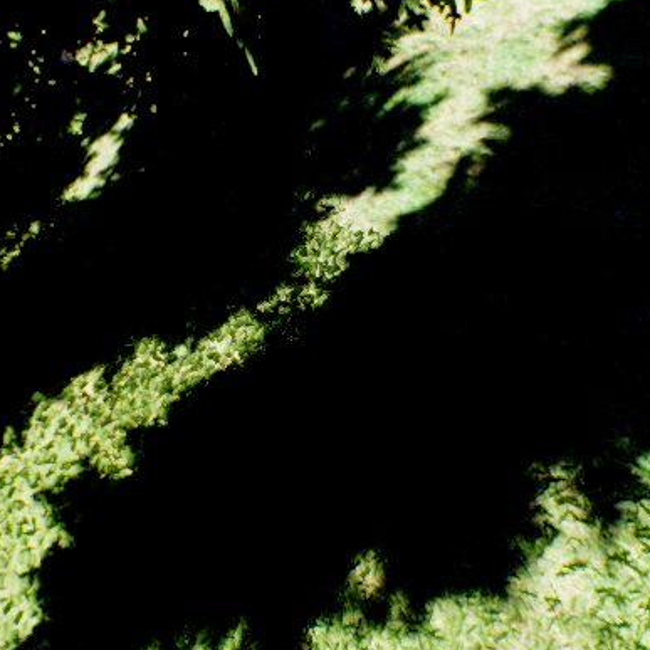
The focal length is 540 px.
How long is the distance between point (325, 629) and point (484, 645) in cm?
99

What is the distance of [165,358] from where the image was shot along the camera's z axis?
538cm

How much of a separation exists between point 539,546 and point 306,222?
3.61 meters

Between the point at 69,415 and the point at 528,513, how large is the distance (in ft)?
14.9

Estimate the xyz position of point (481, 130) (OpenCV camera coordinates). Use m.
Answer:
(1.44, -1.85, 4.98)

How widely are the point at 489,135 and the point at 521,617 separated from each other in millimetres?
3800

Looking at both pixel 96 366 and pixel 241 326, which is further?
pixel 96 366

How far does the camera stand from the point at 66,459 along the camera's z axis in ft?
17.6

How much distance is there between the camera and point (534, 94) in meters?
4.82

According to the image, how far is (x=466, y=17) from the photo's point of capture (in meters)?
5.56

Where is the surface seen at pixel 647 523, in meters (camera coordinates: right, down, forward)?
(1.72, 1.04, 3.12)

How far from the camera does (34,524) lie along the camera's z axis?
5.10 meters

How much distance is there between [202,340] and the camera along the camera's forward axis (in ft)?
17.7

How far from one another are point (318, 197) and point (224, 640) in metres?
4.05

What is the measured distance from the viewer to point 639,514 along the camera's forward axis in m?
3.16

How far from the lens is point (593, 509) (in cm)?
326

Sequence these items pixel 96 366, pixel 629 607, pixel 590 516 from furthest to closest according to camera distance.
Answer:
pixel 96 366
pixel 590 516
pixel 629 607

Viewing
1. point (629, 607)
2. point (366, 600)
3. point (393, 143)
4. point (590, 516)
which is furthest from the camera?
point (393, 143)

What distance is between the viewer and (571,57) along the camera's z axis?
4.76 meters

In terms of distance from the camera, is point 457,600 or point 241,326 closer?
point 457,600

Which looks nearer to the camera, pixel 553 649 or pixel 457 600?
pixel 553 649

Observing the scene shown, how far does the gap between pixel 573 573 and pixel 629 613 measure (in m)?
0.28

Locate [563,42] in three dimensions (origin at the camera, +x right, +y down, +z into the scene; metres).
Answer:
(2.17, -2.62, 4.86)
